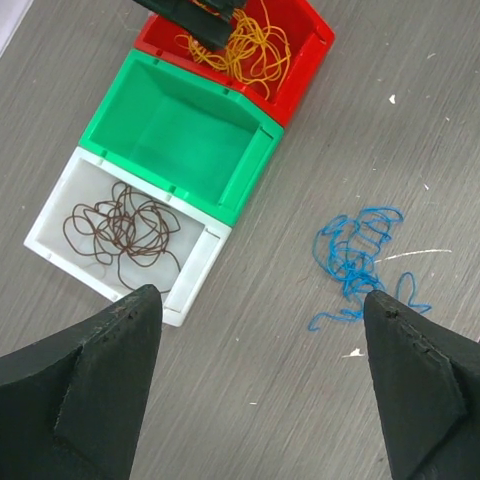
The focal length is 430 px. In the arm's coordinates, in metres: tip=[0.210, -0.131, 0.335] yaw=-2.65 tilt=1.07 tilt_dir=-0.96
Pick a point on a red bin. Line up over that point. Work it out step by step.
Red bin: pixel (313, 39)
Going straight down, the gripper lands at: (330, 312)
Offset right in the image ≈ -0.005 m
Offset up in the image ≈ 0.287 m
Image right, in the arm's axes = (cos(yaw), sin(yaw)) = (cos(-2.65), sin(-2.65)) = (-0.882, -0.472)
Image up, in the arm's axes = (-sin(yaw), cos(yaw)) = (0.472, -0.882)
Move = offset right × image right + offset up × image up = -0.005 × (-0.882, -0.472) + 0.287 × (0.472, -0.882) = (0.140, -0.251) m
Target = tip + move = (0.210, -0.131) + (0.140, -0.251) = (0.350, -0.382) m
Length of the move = √(0.140² + (-0.251)²) = 0.287 m
Lined up already (within 0.02 m)? 0.287 ≥ 0.02, so no
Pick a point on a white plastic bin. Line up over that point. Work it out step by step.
White plastic bin: pixel (89, 177)
Going straight down, the gripper lands at: (330, 312)
Offset right in the image ≈ -0.256 m
Offset up in the image ≈ 0.149 m
Image right, in the arm's axes = (cos(yaw), sin(yaw)) = (cos(-2.65), sin(-2.65)) = (-0.882, -0.472)
Image up, in the arm's axes = (-sin(yaw), cos(yaw)) = (0.472, -0.882)
Move = offset right × image right + offset up × image up = -0.256 × (-0.882, -0.472) + 0.149 × (0.472, -0.882) = (0.296, -0.011) m
Target = tip + move = (0.210, -0.131) + (0.296, -0.011) = (0.506, -0.142) m
Length of the move = √(0.296² + (-0.011)²) = 0.296 m
Lined up already (within 0.02 m)? 0.296 ≥ 0.02, so no
